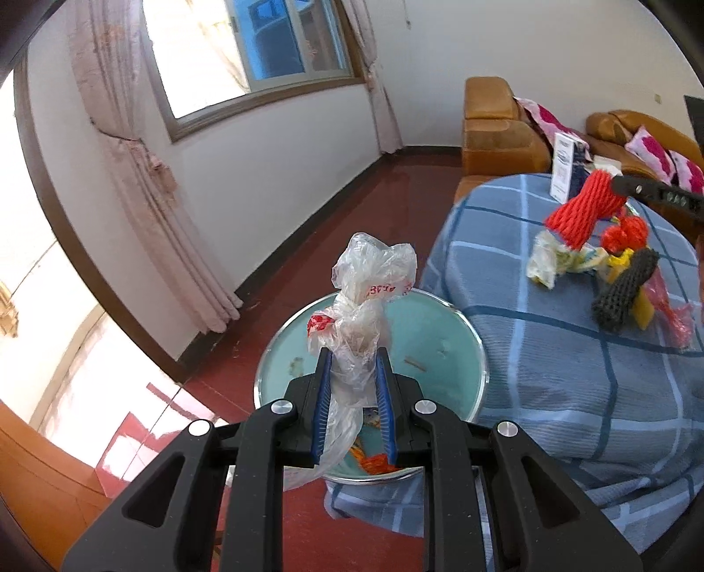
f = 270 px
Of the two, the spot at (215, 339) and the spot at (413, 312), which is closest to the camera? spot at (413, 312)
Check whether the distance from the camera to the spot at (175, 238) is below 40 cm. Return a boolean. false
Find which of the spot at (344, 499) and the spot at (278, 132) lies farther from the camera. spot at (278, 132)
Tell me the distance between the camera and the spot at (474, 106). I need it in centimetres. 107.7
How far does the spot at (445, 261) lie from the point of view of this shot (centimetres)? 33.2
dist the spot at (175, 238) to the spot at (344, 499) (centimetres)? 91.5
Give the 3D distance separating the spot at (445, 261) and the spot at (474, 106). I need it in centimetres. 129.1
